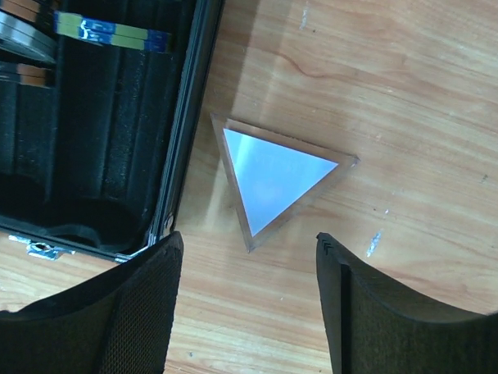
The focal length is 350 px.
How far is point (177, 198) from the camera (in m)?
0.159
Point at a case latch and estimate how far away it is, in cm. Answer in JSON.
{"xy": [39, 249], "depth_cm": 15.3}
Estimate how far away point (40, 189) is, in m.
0.161
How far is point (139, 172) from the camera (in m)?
0.163
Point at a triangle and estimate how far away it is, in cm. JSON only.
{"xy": [283, 170], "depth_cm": 16.9}
